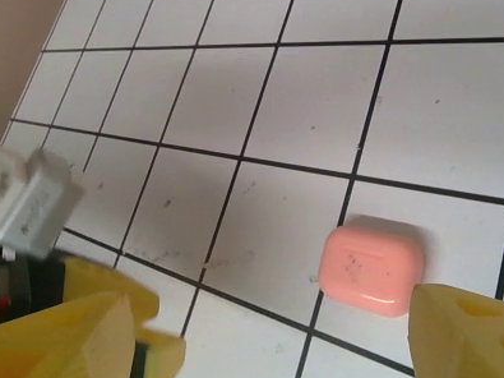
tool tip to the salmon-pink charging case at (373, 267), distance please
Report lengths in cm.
20.3
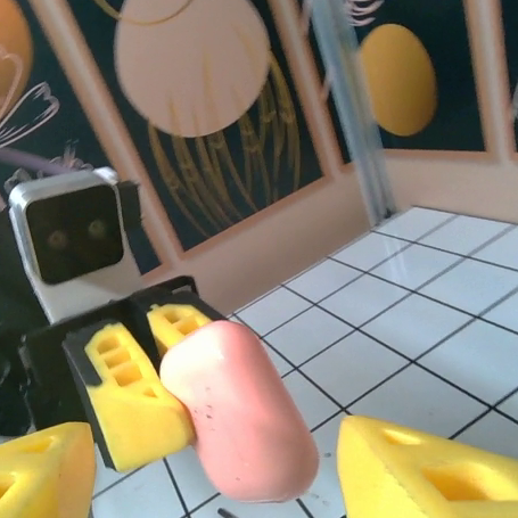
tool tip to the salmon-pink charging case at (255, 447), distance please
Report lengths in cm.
4.3
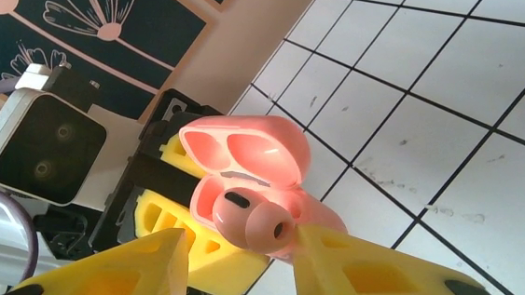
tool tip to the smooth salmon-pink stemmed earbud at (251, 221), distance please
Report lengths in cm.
0.6
